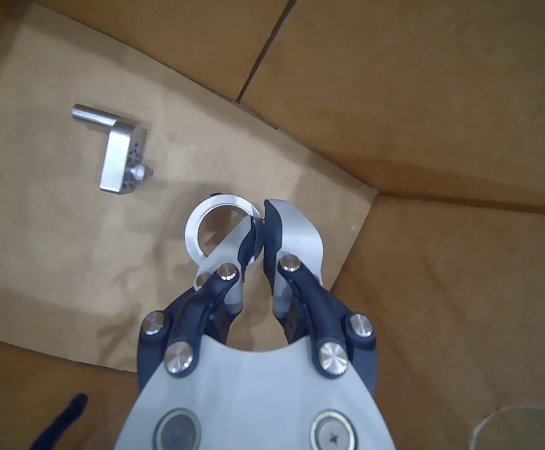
- Please report the distance between the lens and the point at (324,217). (in centimetres)
= 17.5
- What distance is the point at (116,34) from the camera at? (in centimetres)
= 10.9
- I'm trying to tell which is farther from the camera, the point at (295,229) or the point at (77,208).
= point at (77,208)
- How much farther off is the point at (361,279) than the point at (57,184)? (in centimetres)
= 5.0
- How far apart, point to point, are the point at (57,184) and the point at (295,229)? (in centimetres)
= 14.7
- Check whether the distance from the camera to the point at (92,208) is below 10 cm.
= No.
- The point at (92,208) to the point at (361,279), how far? (in centimetres)
= 20.6
